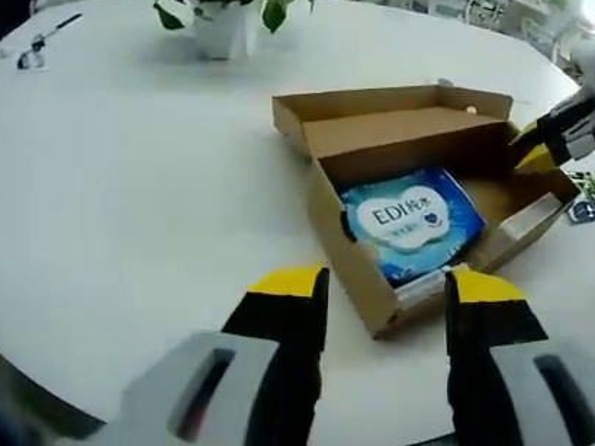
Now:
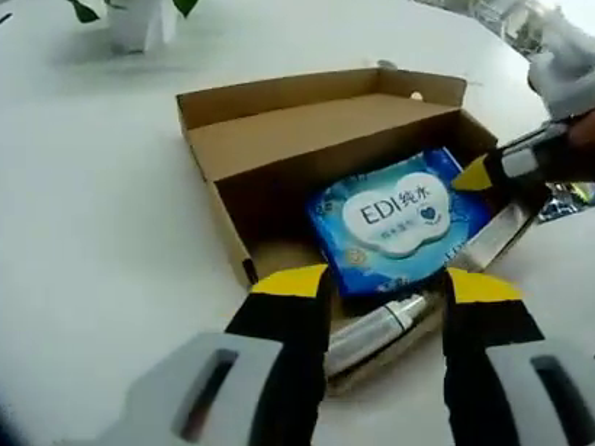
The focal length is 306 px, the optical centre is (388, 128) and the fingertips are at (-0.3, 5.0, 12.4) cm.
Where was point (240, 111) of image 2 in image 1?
[324, 113]
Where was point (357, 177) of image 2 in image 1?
[421, 173]
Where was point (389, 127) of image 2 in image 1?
[448, 130]
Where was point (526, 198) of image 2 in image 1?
[558, 194]
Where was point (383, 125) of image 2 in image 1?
[444, 129]
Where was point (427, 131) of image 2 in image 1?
[478, 139]
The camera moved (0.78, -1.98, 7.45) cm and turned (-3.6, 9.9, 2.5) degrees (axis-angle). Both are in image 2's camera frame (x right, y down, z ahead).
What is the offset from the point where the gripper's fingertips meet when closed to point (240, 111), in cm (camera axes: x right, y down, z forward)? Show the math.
Same point in image 1: (324, 113)
Lens distortion: too large to triangulate
Depth ≈ 32.2 cm
Right of the camera ≈ -17.0 cm
Down from the camera ≈ -2.0 cm
From the fingertips = (right, down, depth) - fingertips = (-17.0, -2.0, 32.2) - (-0.3, 5.0, 12.4) = (-16.7, -7.0, 19.8) cm
Between the fingers? no
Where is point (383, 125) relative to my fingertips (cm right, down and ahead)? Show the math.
Same point in image 1: (444, 129)
Lens distortion: small
Without the rotation = (444, 129) rotated by (3.6, -9.9, -2.5) degrees = (390, 109)
Disparity in y = 109 - 125 = -16 px
Pixels from centre = 109 - 128 = -19 px
Depth = (focal length * move down - pixels from centre * move ahead) / disparity = (306 * (-1.98) - (-19) * 7.45) / (-16) = (-605.88 - (-141.55)) / (-16) = -464.33 / (-16) = 29.0 cm
Right of the camera = (x - centre x) * depth / focal length = (383 - 388) * 29.0 / 306 = -0.5 cm
Down from the camera = (y - centre y) * depth / focal length = (125 - 128) * 29.0 / 306 = -0.3 cm
From the fingertips = (right, down, depth) - fingertips = (-0.5, -0.3, 29.0) - (-0.3, 5.0, 12.4) = (-0.2, -5.3, 16.6) cm
Between the fingers? no
